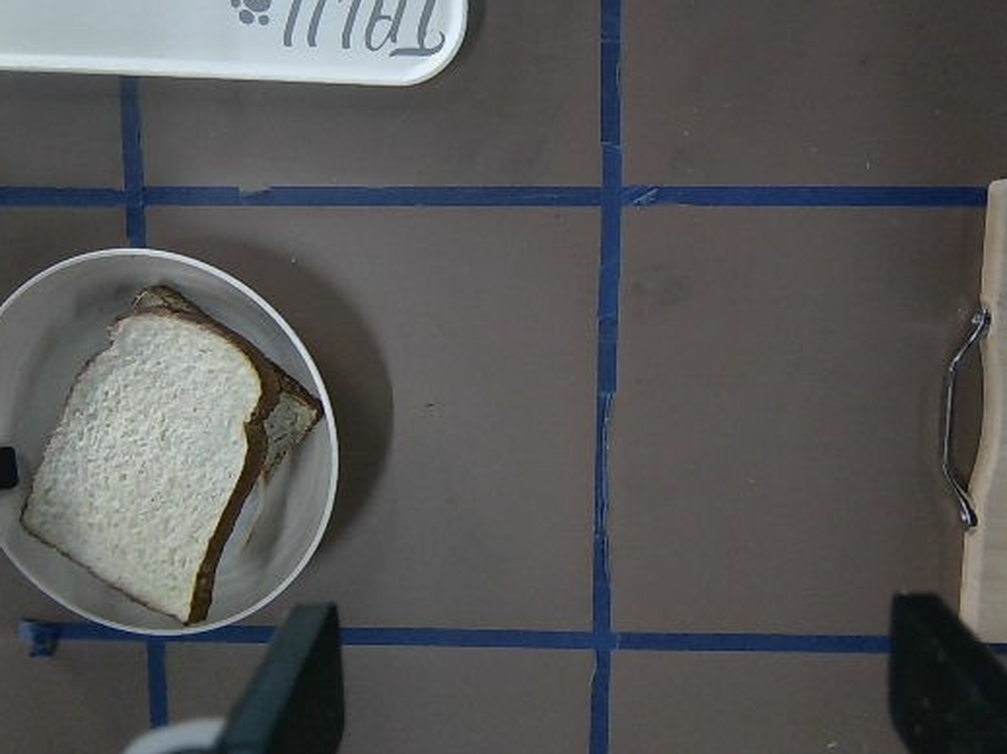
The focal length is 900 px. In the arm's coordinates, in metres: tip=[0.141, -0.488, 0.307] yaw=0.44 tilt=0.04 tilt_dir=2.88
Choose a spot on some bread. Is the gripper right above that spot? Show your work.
Bread: at (177, 418)
Where the gripper would land: (588, 366)
Gap right in the image ≈ -0.205 m
Gap up in the image ≈ -0.020 m
Image right, in the arm's axes = (cos(yaw), sin(yaw)) = (cos(0.44), sin(0.44)) = (0.905, 0.426)
Image up, in the arm's axes = (-sin(yaw), cos(yaw)) = (-0.426, 0.905)
Move = gap right × image right + gap up × image up = -0.205 × (0.905, 0.426) + (-0.020) × (-0.426, 0.905) = (-0.177, -0.105) m
New position = tip + move = (0.141, -0.488) + (-0.177, -0.105) = (-0.036, -0.593) m
Length of the move = √((-0.177)² + (-0.105)²) = 0.206 m
Lined up (within 0.02 m)? 0.206 ≥ 0.02, so no
